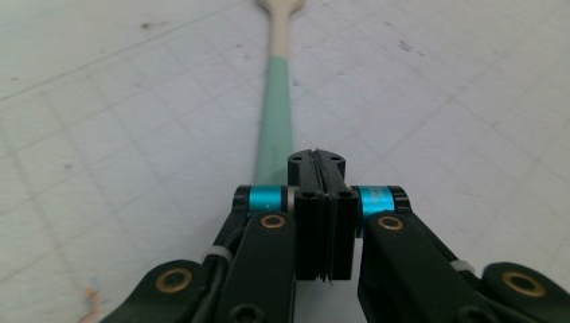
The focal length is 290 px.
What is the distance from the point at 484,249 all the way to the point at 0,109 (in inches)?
8.36

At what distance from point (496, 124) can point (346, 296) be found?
0.117m

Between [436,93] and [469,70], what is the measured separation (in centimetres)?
3.2

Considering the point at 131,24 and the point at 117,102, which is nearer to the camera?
the point at 117,102

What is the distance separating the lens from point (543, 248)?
11.6cm

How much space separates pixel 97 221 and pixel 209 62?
0.091 m

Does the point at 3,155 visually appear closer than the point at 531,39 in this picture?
Yes

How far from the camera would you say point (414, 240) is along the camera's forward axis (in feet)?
0.197

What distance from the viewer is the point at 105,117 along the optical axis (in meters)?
0.130

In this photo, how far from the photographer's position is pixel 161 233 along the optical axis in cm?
10.7

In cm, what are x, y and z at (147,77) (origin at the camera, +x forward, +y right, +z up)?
(14.4, -6.8, 4.2)

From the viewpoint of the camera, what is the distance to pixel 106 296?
0.315 ft

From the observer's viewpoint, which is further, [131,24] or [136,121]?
[131,24]

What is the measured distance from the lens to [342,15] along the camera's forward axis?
181 millimetres

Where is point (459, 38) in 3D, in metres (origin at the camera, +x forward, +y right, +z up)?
(0.179, 0.108, 0.076)

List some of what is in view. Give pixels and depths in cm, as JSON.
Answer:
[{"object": "handle", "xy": [276, 115], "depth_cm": 13.7}]

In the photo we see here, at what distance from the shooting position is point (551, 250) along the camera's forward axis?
0.380 ft

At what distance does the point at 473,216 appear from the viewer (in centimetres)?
12.1
